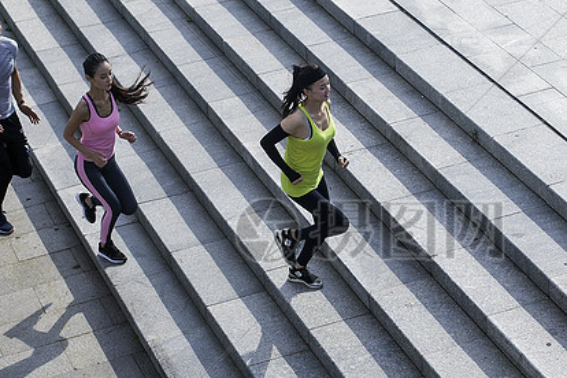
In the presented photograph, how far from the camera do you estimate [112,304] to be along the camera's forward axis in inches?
335

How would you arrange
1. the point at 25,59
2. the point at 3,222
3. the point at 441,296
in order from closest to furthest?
the point at 441,296 → the point at 3,222 → the point at 25,59

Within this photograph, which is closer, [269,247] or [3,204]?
[269,247]

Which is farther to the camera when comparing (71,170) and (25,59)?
(25,59)

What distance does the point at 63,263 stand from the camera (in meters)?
8.97

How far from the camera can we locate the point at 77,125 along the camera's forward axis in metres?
7.67

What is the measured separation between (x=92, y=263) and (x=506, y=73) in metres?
3.71

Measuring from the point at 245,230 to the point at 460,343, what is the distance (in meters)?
2.11

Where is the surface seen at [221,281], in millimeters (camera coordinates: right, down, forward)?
(-458, 685, 8108)

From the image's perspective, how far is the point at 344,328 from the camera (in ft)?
24.2

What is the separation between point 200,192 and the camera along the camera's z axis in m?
8.86

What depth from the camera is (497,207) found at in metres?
7.68

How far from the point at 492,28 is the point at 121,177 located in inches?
142

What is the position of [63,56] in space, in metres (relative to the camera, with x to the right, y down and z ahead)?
(-2.17, -1.31, 11.06)

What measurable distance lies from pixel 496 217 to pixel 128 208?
2.68 metres

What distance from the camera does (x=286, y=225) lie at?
27.6 ft

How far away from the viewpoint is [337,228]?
7.35 m

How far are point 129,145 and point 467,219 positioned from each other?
3344 mm

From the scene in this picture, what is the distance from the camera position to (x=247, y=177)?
8926 mm

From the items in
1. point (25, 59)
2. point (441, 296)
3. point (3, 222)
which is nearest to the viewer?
point (441, 296)

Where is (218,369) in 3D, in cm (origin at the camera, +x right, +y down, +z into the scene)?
(-45, 125, 758)

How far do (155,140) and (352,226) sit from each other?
2421 mm

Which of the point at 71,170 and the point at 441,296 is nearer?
the point at 441,296
